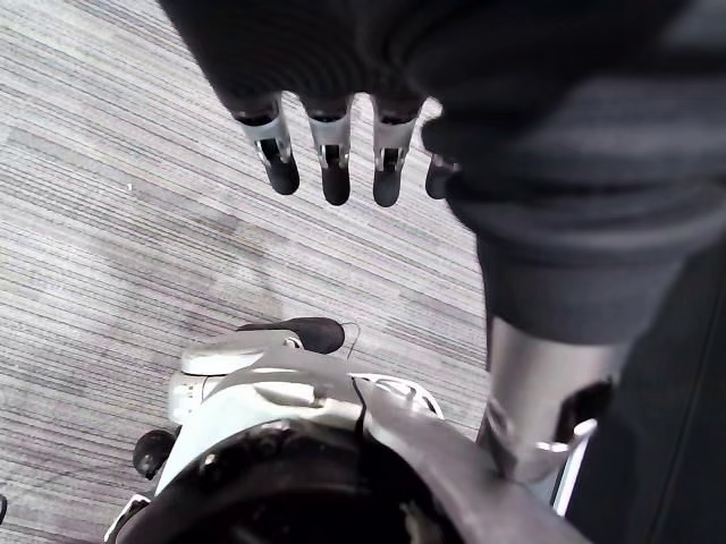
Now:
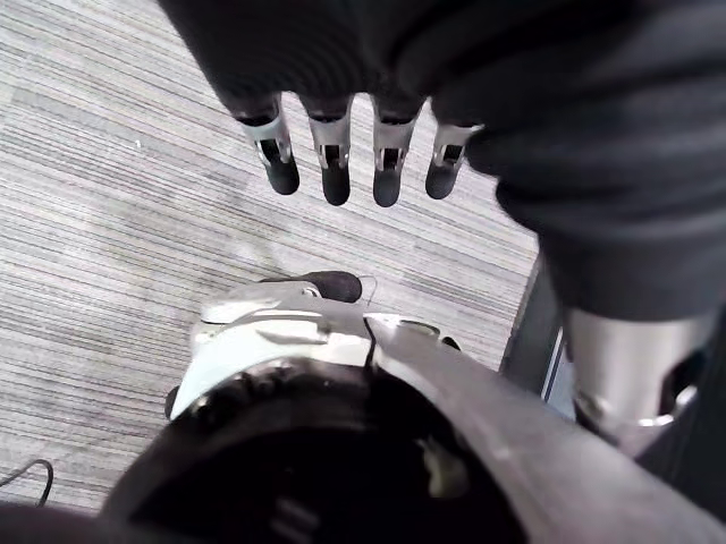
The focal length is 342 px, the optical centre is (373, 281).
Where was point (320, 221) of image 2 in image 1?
[306, 267]
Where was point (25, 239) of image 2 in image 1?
[8, 277]
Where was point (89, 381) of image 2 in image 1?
[58, 424]
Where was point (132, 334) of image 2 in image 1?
[106, 377]
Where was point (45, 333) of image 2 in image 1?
[18, 372]
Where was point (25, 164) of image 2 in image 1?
[15, 203]
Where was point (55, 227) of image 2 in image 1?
[38, 265]
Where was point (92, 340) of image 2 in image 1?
[65, 381]
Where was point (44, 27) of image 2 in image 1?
[47, 72]
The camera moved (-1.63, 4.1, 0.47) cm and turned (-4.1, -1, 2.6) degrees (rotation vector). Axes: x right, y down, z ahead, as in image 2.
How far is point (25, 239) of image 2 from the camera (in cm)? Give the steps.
Match in image 1: (8, 277)
Lens distortion: small
Corrected for the turn = (8, 277) rotated by (4.1, 1, -2.6) degrees = (20, 269)
Shift in y = 269 - 239 = 30 px
Pixels from centre = 269 - 281 = -12 px
Depth = (focal length * move down - pixels from centre * move ahead) / shift = (342 * 4.1 - (-12) * 0.47) / 30 = (1402.2 - (-5.64)) / 30 = 1407.84 / 30 = 46.9 cm
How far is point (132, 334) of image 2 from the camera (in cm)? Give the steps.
Match in image 1: (106, 377)
Lens distortion: small
Corrected for the turn = (106, 377) rotated by (4.1, 1, -2.6) degrees = (124, 361)
Shift in y = 361 - 334 = 27 px
Pixels from centre = 361 - 281 = 80 px
Depth = (focal length * move down - pixels from centre * move ahead) / shift = (342 * 4.1 - 80 * 0.47) / 27 = (1402.2 - 37.6) / 27 = 1364.6 / 27 = 50.5 cm
